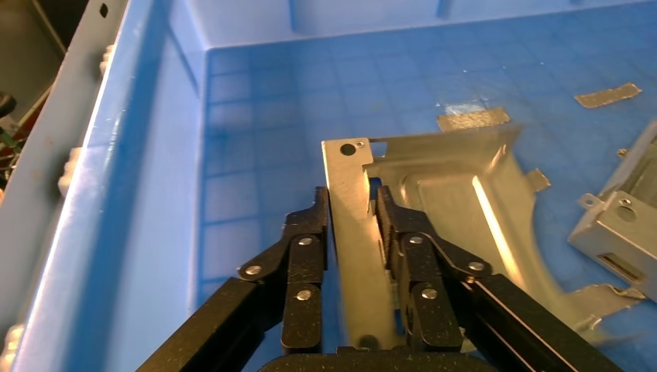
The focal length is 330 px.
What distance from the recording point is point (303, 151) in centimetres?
22.4

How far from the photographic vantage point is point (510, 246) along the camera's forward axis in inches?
7.07

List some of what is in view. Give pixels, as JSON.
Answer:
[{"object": "metal plate", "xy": [365, 232]}]

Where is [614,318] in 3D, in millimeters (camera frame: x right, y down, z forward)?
(138, 63, 163)

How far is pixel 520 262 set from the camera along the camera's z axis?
17.6 cm

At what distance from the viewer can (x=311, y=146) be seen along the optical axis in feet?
0.742

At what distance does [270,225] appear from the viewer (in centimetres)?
19.5

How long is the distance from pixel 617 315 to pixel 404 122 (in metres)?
0.153

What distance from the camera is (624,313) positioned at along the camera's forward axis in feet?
0.539

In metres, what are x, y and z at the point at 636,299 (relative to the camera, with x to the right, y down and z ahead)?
(0.152, 0.055, 0.167)

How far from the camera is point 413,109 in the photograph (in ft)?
0.795

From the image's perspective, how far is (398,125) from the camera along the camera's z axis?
0.768 feet
